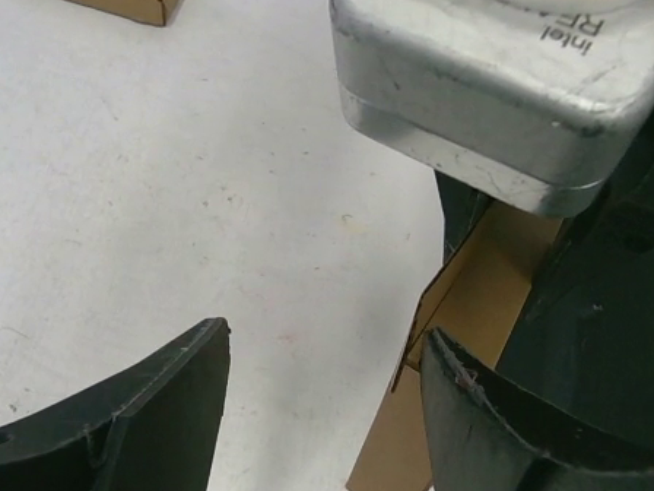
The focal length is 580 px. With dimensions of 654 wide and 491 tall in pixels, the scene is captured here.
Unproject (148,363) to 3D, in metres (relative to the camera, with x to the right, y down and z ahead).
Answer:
(-0.035, 0.023, 0.111)

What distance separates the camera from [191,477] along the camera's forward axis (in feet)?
0.382

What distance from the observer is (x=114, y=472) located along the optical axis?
3.08 inches

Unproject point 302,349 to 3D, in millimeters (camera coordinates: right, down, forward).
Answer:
(-16, 70, 383)

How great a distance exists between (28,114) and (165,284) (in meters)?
0.163

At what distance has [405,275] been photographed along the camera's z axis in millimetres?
420

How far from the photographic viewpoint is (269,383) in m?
0.370

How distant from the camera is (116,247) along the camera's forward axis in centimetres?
38.9

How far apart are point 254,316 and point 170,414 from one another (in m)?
0.286

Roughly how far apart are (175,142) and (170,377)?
35.2cm

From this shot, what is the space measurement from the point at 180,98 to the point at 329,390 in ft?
0.812

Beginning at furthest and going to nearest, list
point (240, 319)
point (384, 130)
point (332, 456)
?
point (240, 319)
point (332, 456)
point (384, 130)

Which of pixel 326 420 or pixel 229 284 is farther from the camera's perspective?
pixel 229 284

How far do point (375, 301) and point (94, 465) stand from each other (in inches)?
13.43

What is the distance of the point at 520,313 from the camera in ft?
0.608

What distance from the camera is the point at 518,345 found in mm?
411

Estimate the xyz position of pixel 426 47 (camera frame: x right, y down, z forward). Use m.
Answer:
(0.011, -0.023, 0.066)

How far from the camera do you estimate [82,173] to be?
0.407m

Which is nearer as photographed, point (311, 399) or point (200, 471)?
point (200, 471)

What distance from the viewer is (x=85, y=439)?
0.244 feet

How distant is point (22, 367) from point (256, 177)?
199 millimetres

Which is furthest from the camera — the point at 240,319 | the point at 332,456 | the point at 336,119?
the point at 336,119

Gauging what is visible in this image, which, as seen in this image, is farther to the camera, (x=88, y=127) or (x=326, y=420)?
(x=88, y=127)
